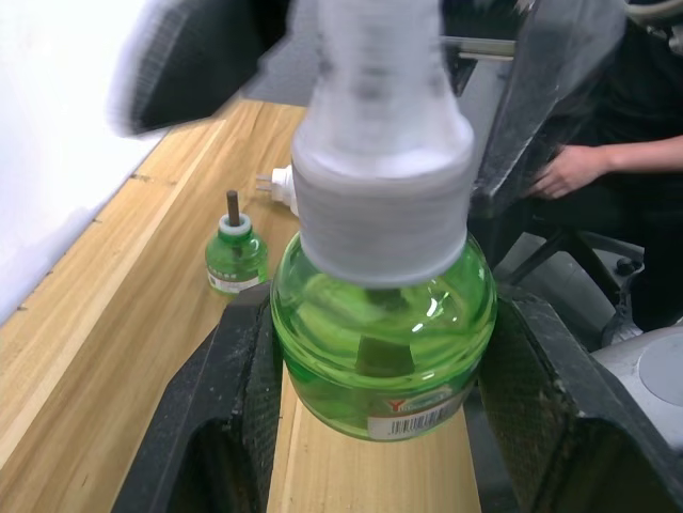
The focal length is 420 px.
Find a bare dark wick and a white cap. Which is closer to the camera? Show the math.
Bare dark wick: at (233, 210), depth ≈ 28.5 cm
White cap: at (382, 203), depth ≈ 5.4 cm
Compare the depths: 5.4 < 28.5
Closer to the camera: white cap
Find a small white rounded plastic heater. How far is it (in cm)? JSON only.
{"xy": [281, 185], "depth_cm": 39.8}
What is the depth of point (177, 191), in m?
0.43
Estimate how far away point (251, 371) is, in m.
0.06
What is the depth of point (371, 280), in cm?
6.2
